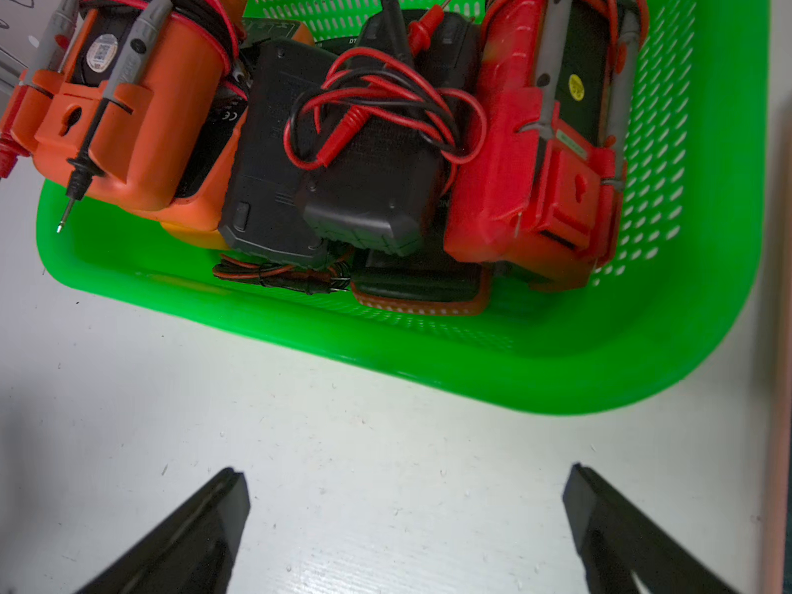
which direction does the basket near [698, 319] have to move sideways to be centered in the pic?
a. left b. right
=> a. left
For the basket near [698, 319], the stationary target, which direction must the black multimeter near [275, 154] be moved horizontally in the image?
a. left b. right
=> b. right
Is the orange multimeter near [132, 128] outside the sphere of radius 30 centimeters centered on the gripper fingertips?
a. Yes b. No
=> b. No
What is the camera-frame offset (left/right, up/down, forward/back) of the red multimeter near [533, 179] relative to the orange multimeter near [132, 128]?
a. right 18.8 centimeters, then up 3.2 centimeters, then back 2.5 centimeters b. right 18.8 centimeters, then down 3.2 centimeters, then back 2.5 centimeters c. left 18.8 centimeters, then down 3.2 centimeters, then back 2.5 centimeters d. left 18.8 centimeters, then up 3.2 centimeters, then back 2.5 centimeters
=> b. right 18.8 centimeters, then down 3.2 centimeters, then back 2.5 centimeters
